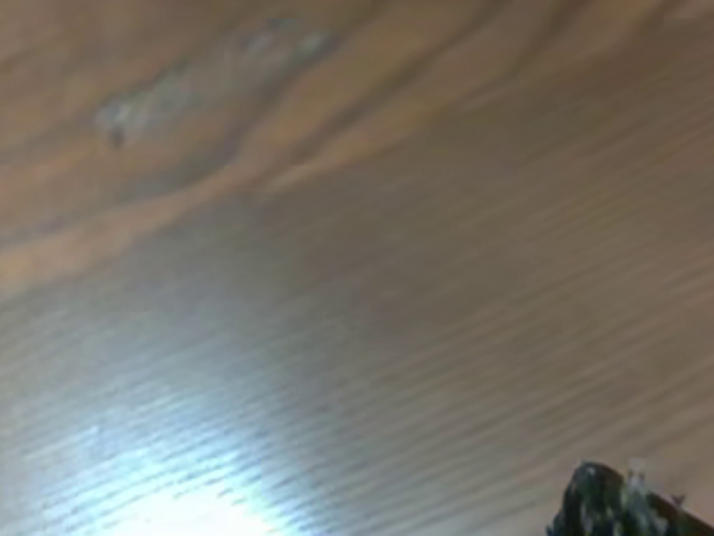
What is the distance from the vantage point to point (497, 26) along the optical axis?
272 mm

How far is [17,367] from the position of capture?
0.837 ft

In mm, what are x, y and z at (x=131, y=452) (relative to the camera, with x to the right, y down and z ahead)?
(-84, 69, 267)

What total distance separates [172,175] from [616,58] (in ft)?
0.528

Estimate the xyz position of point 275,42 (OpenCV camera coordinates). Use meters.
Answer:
(-0.029, -0.078, 0.258)

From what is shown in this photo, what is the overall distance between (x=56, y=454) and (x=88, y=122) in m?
0.123

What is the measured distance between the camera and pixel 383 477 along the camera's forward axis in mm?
287

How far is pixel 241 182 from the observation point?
26.2 centimetres

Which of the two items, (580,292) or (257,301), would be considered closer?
(257,301)

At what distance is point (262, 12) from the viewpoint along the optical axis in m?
0.256

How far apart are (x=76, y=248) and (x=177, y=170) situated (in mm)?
46

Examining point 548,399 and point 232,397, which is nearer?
point 232,397

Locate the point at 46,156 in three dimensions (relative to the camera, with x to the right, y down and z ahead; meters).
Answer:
(-0.109, -0.039, 0.248)

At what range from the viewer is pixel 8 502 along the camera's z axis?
0.261 m

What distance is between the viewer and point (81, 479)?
0.265 m

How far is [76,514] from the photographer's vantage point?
266mm

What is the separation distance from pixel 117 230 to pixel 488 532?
0.597ft

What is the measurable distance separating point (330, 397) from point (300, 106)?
0.106m

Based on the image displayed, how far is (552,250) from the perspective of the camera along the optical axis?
286 mm

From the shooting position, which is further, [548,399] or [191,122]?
[548,399]

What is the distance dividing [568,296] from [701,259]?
1.96 inches
